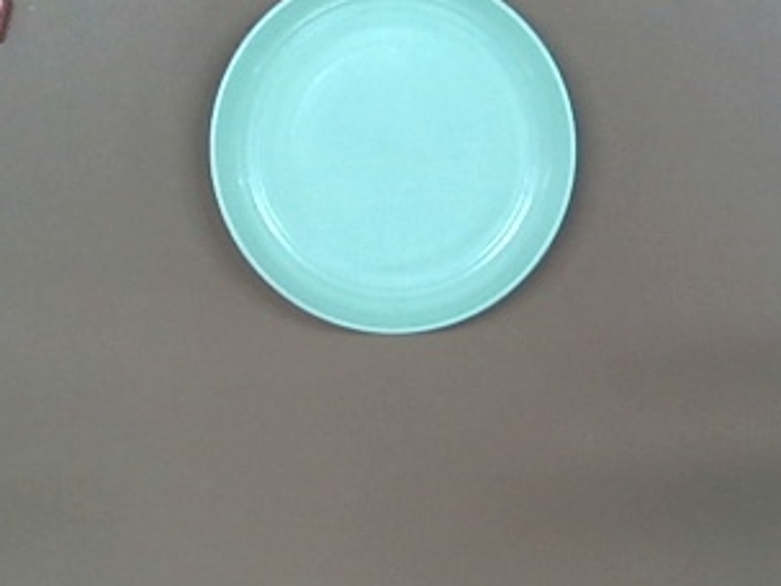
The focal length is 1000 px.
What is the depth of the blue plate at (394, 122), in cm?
54.5
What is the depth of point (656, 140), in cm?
56.7
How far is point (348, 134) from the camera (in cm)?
55.4
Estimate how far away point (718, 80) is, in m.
0.561
